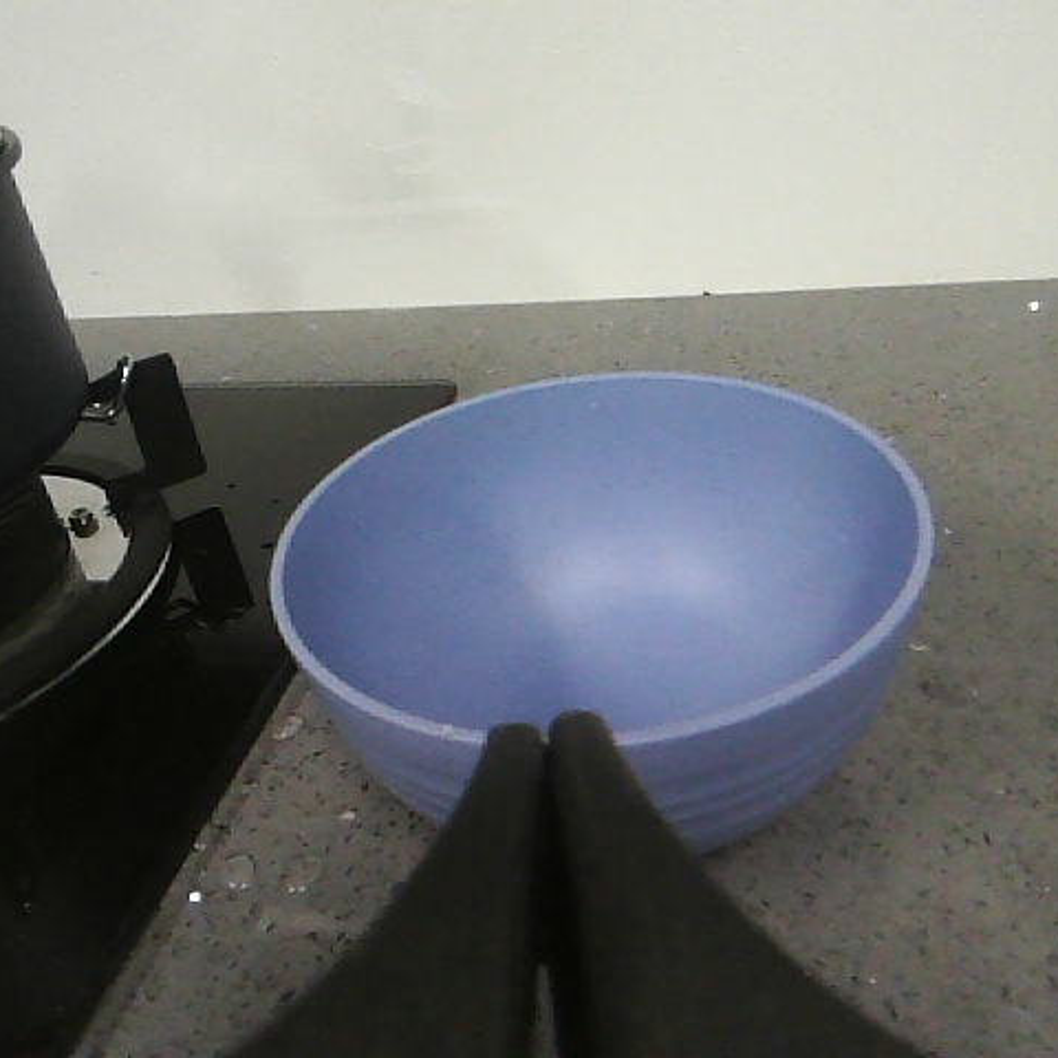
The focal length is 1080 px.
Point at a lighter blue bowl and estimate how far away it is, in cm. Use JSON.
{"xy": [686, 556], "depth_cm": 31.6}
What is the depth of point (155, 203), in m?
0.585
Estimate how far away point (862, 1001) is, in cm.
21.9
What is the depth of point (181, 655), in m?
0.335
